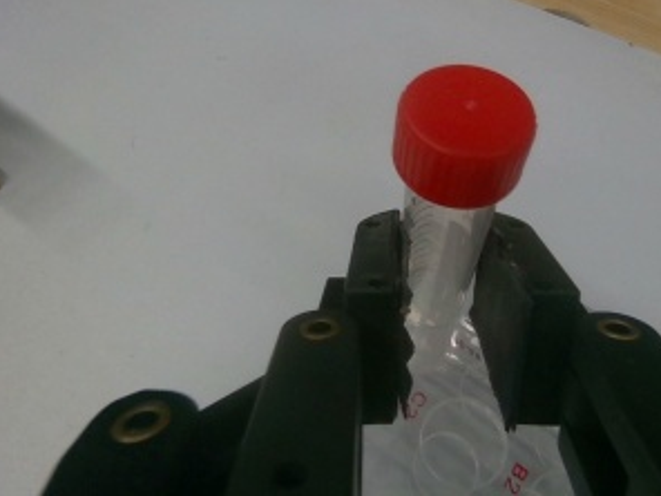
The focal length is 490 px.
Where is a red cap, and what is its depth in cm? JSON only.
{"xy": [463, 135], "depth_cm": 5.7}
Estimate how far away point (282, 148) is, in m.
0.235
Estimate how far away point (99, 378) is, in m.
0.175
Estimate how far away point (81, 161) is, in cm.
23.1
